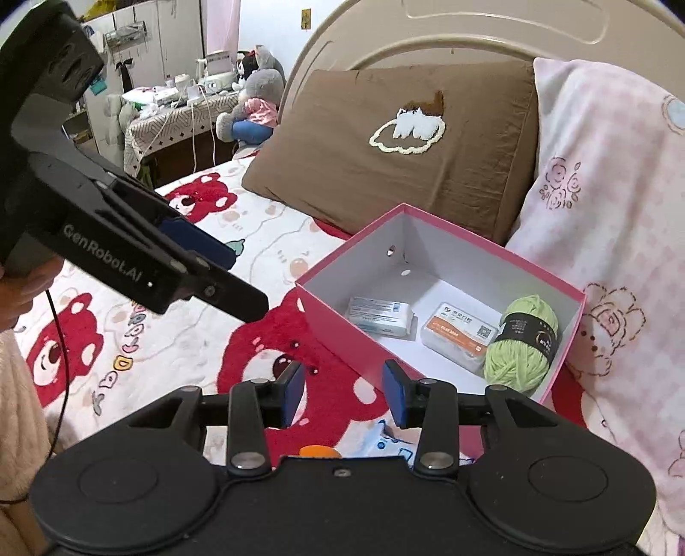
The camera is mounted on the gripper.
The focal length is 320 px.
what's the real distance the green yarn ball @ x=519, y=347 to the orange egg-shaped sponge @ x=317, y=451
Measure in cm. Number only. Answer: 24.3
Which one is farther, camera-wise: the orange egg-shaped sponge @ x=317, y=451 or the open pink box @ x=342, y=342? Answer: open pink box
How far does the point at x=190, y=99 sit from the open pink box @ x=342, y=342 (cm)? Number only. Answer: 127.8
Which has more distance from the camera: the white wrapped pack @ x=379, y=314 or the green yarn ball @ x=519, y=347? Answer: white wrapped pack
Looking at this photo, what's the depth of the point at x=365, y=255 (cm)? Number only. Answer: 43.3
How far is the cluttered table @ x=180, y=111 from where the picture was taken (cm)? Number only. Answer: 103.5
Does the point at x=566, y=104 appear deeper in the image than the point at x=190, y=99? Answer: no
